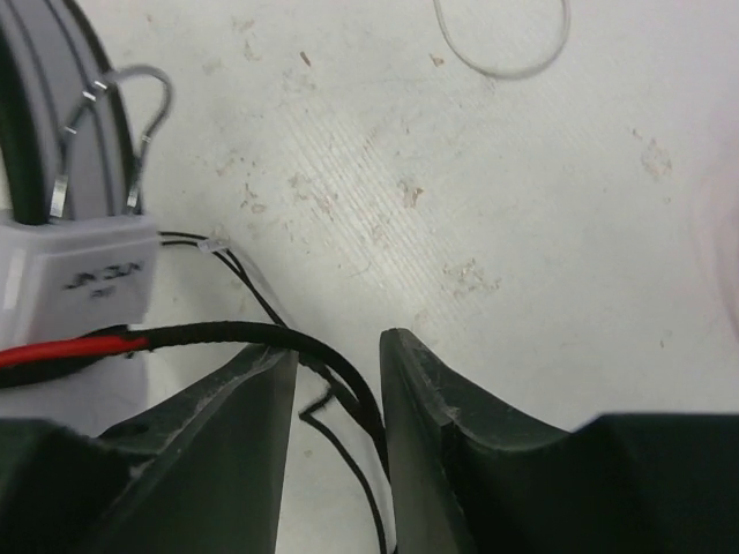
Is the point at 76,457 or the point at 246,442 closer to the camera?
the point at 76,457

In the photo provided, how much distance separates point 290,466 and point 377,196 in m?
0.191

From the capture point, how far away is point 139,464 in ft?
0.144

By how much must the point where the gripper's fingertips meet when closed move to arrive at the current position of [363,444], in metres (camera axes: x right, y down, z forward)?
(0.006, 0.093, 0.183)

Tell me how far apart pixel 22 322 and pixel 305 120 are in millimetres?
280

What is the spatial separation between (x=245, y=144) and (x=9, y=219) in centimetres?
27.0

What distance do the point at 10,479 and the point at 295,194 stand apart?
1.069 ft

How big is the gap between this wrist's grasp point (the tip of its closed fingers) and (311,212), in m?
0.208

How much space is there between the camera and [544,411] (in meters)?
0.327

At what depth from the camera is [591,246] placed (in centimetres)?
33.3

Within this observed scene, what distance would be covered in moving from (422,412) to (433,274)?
258 mm

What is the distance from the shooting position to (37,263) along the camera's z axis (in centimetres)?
9.6

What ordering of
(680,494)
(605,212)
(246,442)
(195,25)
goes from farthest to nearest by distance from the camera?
(195,25) > (605,212) > (246,442) > (680,494)

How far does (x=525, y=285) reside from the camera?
334 mm

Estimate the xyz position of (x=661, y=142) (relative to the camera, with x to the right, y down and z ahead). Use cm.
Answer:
(19.2, -8.9, 33.6)

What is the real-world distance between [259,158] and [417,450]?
0.300 meters

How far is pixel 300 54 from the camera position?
1.163ft

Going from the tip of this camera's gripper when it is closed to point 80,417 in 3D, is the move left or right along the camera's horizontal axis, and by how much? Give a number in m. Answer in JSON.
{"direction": "left", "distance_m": 0.063}

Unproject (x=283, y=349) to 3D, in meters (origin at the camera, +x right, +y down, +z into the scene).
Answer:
(-0.022, 0.018, 0.127)

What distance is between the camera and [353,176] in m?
0.346

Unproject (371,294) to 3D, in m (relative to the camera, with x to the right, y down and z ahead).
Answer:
(0.001, 0.012, 0.339)

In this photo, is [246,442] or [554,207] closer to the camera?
[246,442]

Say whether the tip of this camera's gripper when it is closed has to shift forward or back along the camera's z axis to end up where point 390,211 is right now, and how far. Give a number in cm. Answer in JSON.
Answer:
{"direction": "forward", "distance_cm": 19.4}

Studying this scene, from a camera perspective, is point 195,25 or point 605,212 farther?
point 195,25

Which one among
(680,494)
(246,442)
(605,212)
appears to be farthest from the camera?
(605,212)

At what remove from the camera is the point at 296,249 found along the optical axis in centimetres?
34.4

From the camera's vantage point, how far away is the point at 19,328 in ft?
0.323
